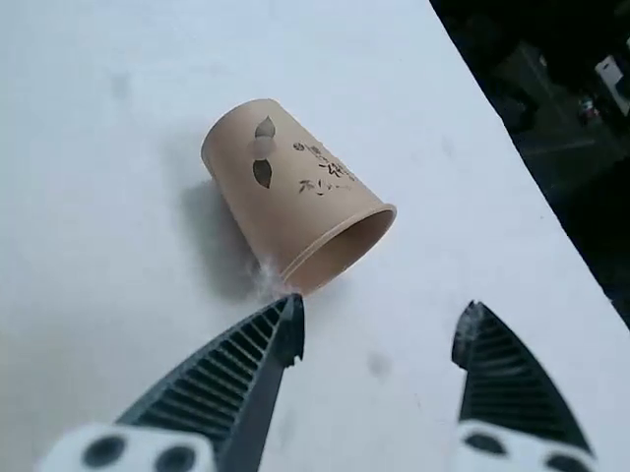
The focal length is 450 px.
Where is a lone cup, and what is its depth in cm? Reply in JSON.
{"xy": [291, 192], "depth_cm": 18.4}
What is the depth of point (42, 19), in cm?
23.6
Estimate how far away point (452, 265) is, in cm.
28.8
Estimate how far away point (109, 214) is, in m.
0.212
